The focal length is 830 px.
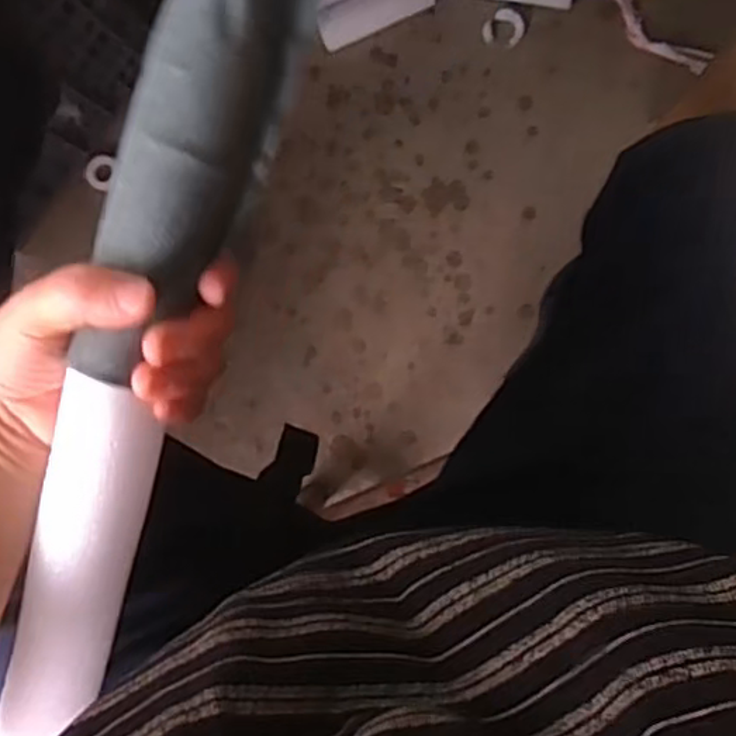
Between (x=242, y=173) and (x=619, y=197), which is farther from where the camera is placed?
(x=619, y=197)

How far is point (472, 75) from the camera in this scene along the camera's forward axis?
1.022m

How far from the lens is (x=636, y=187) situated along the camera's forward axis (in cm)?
54.5

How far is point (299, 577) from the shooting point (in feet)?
1.009

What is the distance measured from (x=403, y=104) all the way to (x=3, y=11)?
0.457 m

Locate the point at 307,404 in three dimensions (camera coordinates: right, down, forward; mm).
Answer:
(-77, 47, 1065)

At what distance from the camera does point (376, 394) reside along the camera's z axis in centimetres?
106.2

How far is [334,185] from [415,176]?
10.4 cm

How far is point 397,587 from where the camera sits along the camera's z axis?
29.8 centimetres

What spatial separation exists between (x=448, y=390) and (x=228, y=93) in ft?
2.487

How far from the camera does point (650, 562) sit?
248 mm

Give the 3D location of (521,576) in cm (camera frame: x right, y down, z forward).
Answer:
(4.9, 6.7, 26.6)

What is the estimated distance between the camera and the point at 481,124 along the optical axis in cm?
102.9

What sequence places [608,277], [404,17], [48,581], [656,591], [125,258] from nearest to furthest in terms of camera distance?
[656,591] → [125,258] → [48,581] → [608,277] → [404,17]

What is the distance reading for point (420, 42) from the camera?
1.015m

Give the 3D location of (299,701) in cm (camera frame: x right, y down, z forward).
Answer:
(-2.2, 10.4, 25.8)

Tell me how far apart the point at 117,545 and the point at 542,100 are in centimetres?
87.2

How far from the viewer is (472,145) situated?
3.392 feet

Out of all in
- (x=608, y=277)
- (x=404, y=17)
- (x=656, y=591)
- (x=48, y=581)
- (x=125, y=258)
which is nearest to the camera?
(x=656, y=591)

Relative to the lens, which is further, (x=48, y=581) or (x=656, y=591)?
(x=48, y=581)

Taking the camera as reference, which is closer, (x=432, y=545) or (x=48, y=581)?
(x=432, y=545)

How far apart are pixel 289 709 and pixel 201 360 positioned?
0.492 feet

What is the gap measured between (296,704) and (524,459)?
343mm
